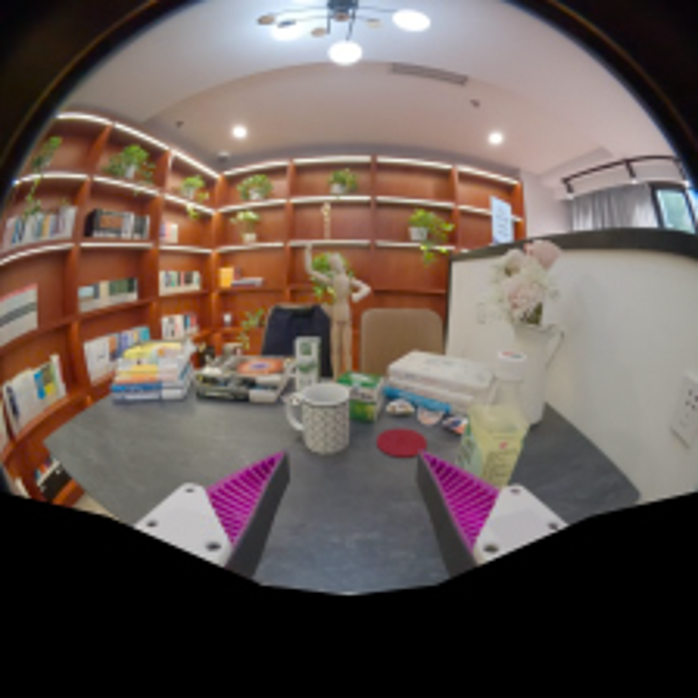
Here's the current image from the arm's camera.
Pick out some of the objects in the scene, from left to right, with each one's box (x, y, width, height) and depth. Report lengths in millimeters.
1. green potted plant: [181, 174, 28, 44]; 1852 mm
2. green potted plant: [231, 209, 28, 34]; 2362 mm
3. green potted plant: [234, 308, 31, 41]; 2491 mm
4. green potted plant: [237, 174, 37, 25]; 2181 mm
5. black chair: [262, 302, 71, 75]; 1270 mm
6. patterned white mug: [287, 383, 62, 72]; 406 mm
7. wooden mannequin figure: [305, 243, 66, 134]; 618 mm
8. green potted plant: [327, 168, 31, 28]; 2157 mm
9. green box: [337, 371, 46, 50]; 509 mm
10. beige chair: [361, 308, 85, 66]; 1206 mm
11. red round coaster: [377, 430, 50, 28]; 449 mm
12. white box: [386, 352, 106, 44]; 595 mm
13. green potted plant: [408, 209, 47, 56]; 2199 mm
14. plastic drink bottle: [458, 352, 72, 137]; 198 mm
15. pink flower bouquet: [489, 240, 72, 84]; 408 mm
16. white pitcher vase: [514, 324, 50, 100]; 438 mm

